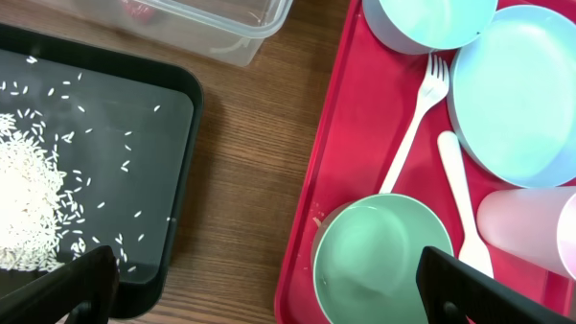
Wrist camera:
Determine the vertical component, in the gripper camera image, of the bowl near (429, 13)'s offset from the gripper's pointing line. I need it in cm. A rough figure will do.
6 cm up

State the lateral offset of the white spoon near (474, 256) with respect to the gripper tips. I need it in cm. A rough figure will do.
20 cm to the right

How far should you strafe to line up with the pink cup near (525, 215)? I need it in cm. A rough figure will do.
21 cm to the right

sideways move needed to align with the bowl near (429, 13)? I need it in cm. A rough figure will do.
16 cm to the right

Left or right: where is the fork handle near (396, 170) relative to the jaws?
right

Advance the TCP 6 cm along its approach direction: would it remain short of the pink cup near (525, 215)? (Y/N)
Y

Going 49 cm along the direction the fingers point: short of the bowl near (429, 13) still? (Y/N)
N

Tool tip moves 9 cm along its heading. Still short of the fork handle near (396, 170) afterwards? (Y/N)
Y

